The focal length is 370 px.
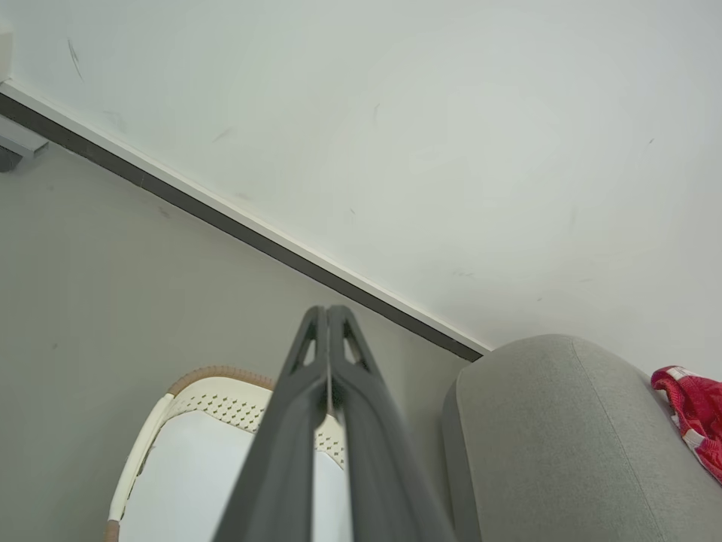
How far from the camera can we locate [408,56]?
1.900 ft

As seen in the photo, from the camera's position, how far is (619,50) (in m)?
0.58

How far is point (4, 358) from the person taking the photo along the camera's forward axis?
1.272ft

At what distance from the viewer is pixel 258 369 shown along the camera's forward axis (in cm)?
60.4

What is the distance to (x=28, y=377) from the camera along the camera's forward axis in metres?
0.39

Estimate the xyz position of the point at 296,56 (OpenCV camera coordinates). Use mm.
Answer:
(-100, -335, 574)

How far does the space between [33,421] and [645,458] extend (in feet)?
2.45

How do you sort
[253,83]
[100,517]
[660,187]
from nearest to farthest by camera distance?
[100,517], [253,83], [660,187]

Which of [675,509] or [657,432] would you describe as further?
[657,432]

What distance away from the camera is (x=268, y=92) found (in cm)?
60.5

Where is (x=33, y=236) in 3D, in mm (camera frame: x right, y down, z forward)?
(-500, -54, 504)

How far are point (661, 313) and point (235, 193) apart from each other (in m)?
1.00

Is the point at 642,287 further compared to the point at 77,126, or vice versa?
the point at 642,287

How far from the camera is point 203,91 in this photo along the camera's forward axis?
1.971 feet

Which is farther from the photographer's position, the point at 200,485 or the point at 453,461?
the point at 453,461

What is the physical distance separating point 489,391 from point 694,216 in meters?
0.52

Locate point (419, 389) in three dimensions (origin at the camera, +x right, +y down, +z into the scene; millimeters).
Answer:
(129, 265, 827)

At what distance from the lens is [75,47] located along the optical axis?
551 millimetres

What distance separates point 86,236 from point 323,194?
42.3 centimetres

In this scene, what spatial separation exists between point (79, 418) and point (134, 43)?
1.857 feet

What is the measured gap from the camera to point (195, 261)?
0.67 meters

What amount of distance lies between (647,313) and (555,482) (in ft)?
2.00

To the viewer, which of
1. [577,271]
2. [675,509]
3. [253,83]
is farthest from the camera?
[577,271]
